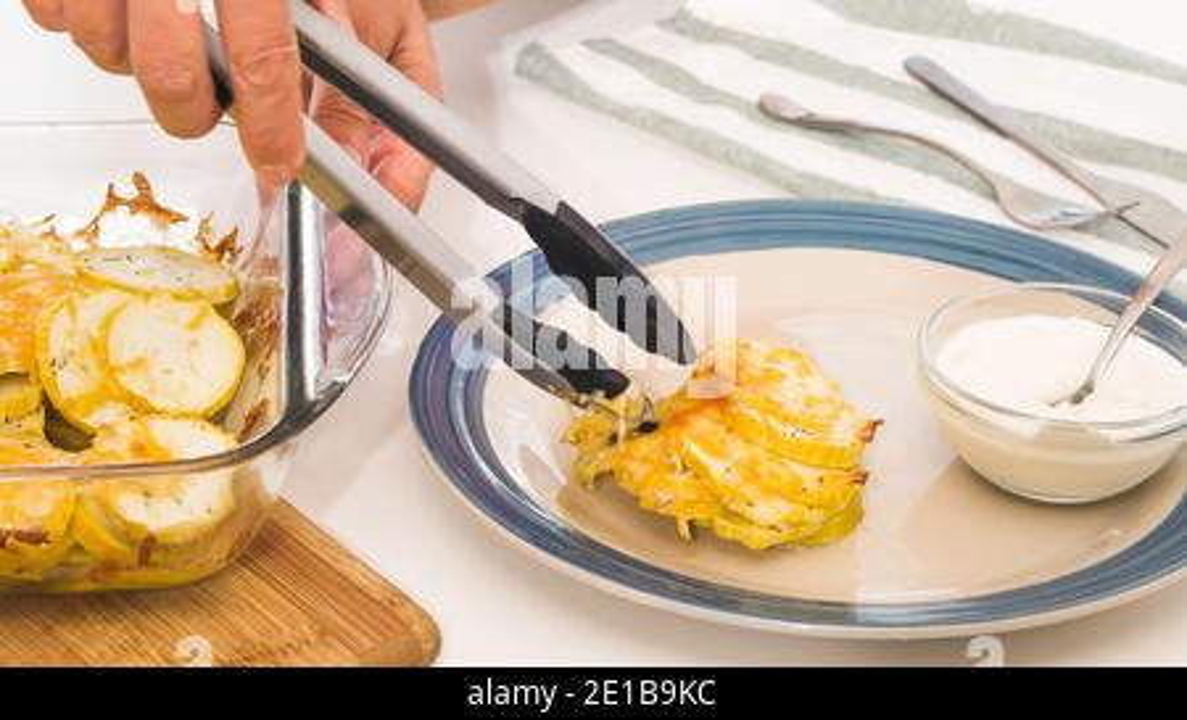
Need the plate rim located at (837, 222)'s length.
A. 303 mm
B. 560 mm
A. 303 mm
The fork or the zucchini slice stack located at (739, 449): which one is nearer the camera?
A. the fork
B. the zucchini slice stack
B. the zucchini slice stack
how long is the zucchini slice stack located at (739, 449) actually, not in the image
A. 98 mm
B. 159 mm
A. 98 mm
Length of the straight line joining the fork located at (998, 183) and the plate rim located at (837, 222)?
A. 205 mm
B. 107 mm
B. 107 mm
